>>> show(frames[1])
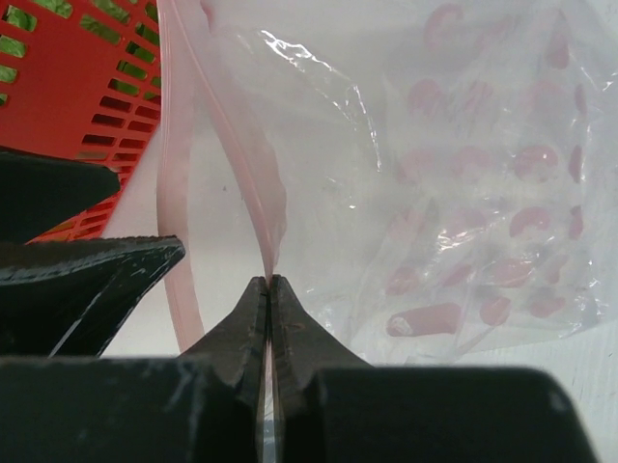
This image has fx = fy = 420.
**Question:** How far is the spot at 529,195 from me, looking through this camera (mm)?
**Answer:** 341

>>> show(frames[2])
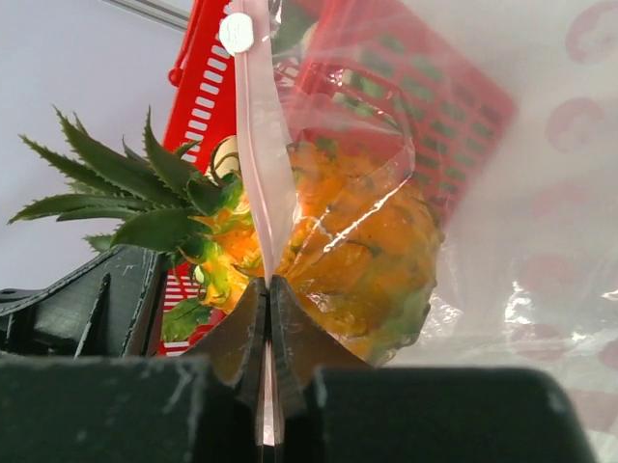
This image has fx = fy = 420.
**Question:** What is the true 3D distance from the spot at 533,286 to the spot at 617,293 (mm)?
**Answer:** 54

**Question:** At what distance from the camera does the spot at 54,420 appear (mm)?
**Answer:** 29

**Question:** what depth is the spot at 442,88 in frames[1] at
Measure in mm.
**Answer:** 344

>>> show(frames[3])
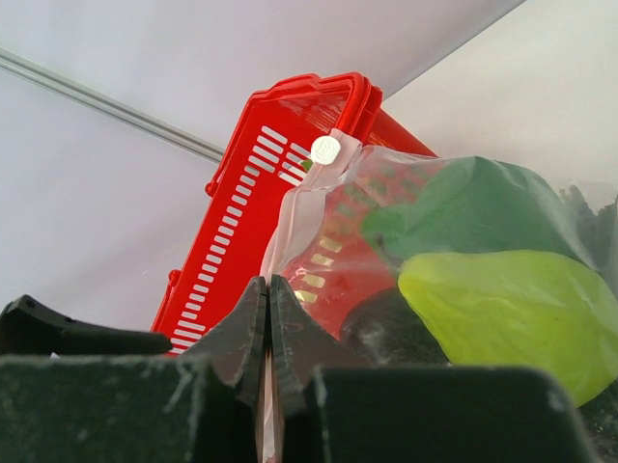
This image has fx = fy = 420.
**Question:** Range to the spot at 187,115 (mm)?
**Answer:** 882

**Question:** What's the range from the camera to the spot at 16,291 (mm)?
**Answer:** 759

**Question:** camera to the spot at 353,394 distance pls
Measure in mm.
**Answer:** 32

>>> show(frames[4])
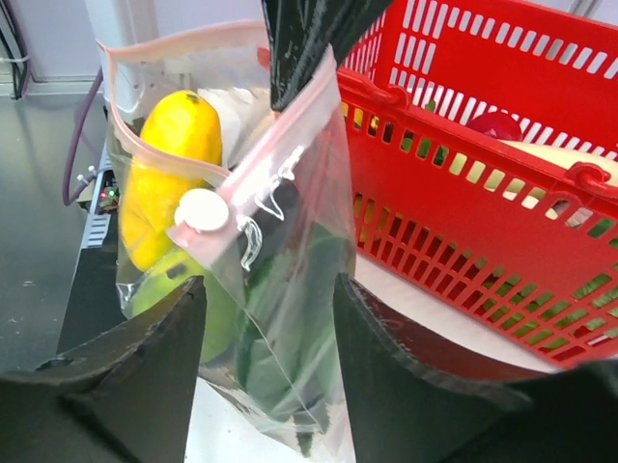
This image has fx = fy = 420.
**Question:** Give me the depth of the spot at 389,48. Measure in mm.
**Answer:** 615

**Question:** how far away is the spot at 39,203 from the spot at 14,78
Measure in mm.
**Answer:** 304

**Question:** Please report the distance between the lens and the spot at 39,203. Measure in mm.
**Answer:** 535

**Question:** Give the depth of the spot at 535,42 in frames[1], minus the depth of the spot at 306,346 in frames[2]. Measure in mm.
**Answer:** 244

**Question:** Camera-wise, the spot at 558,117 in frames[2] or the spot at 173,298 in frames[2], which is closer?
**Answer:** spot at 558,117 in frames[2]

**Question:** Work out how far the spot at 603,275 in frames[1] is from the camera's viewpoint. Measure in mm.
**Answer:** 336

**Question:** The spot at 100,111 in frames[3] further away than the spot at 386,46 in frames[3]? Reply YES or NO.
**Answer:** YES

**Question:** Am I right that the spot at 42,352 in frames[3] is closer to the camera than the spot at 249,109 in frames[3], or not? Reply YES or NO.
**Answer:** YES

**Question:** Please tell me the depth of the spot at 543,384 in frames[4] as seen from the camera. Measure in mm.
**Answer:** 40

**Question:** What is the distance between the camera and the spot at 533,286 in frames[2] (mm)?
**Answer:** 359

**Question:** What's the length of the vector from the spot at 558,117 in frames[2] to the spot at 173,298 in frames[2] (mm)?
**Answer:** 485

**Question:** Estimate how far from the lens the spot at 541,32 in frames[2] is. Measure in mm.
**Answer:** 367

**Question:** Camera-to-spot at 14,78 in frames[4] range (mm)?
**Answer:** 676

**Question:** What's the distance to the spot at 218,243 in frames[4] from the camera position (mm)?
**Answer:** 129

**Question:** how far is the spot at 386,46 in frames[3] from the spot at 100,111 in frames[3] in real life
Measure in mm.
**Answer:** 600

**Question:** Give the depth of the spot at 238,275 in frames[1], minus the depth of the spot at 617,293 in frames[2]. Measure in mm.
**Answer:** 75

